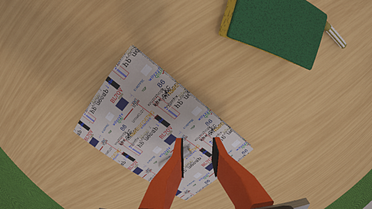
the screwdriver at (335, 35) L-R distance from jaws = 7 in to the right
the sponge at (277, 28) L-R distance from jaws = 3 in to the right
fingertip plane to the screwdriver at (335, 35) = 2 in
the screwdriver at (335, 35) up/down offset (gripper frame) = 4 in up
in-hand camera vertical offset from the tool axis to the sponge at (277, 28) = 4 in up
